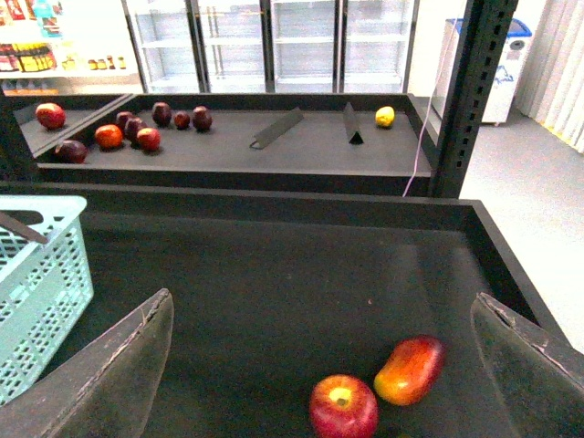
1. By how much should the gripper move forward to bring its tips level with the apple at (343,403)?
About 7.1 in.
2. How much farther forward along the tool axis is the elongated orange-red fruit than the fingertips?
I'd say 9.1 in.
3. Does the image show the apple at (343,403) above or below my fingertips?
The apple at (343,403) appears below the fingertips in the image.
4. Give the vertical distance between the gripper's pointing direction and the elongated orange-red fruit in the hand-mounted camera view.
Estimate: 12.7 in down.
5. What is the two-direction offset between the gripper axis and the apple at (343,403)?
Needs 2.0 in to the right and 12.5 in down to point at the apple at (343,403).
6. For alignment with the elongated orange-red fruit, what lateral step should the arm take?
That's 5.7 in to the right.
